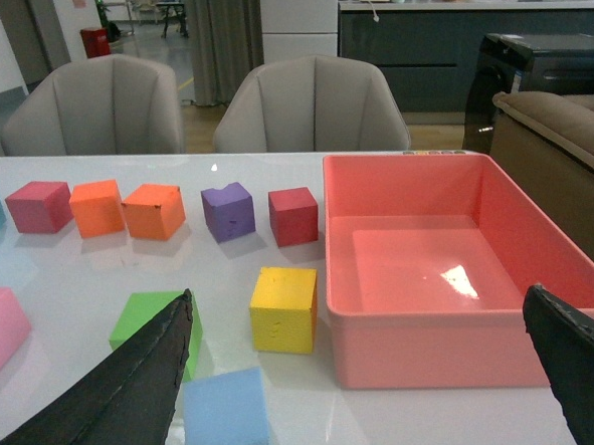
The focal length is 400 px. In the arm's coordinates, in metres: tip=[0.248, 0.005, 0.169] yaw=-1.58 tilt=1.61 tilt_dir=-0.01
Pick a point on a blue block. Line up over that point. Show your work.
Blue block: pixel (224, 405)
Going straight down, the gripper lands: below the image
Error right in the image ≈ -0.075 m
Error up in the image ≈ 0.111 m
Image right, in the arm's axes = (cos(yaw), sin(yaw)) = (cos(-1.58), sin(-1.58)) = (-0.009, -1.000)
Image up, in the arm's axes = (-sin(yaw), cos(yaw)) = (1.000, -0.009)
Move = error right · image right + error up · image up = -0.075 · (-0.009, -1.000) + 0.111 · (1.000, -0.009) = (0.112, 0.074) m
New position = tip + move = (0.248, 0.005) + (0.112, 0.074) = (0.360, 0.079) m
Length of the move = √(0.112² + 0.074²) = 0.134 m
Lined up before moving (within 0.02 m)? 0.134 ≥ 0.02, so no
